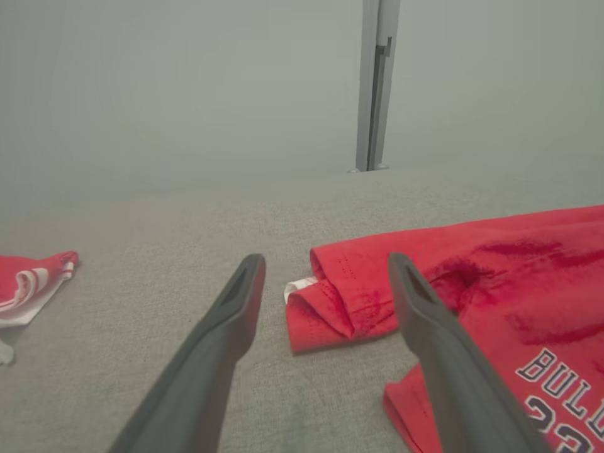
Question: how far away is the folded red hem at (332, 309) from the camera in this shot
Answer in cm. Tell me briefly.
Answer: 17.9 cm or so.

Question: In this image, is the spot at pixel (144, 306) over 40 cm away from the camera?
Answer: nope

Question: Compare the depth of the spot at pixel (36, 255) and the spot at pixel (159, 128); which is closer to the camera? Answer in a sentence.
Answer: It's the spot at pixel (36, 255).

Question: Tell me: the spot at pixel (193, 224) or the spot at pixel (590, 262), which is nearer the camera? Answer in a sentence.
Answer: The spot at pixel (590, 262) is closer to the camera.

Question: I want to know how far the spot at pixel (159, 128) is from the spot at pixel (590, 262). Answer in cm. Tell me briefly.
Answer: Close to 63.2 cm.

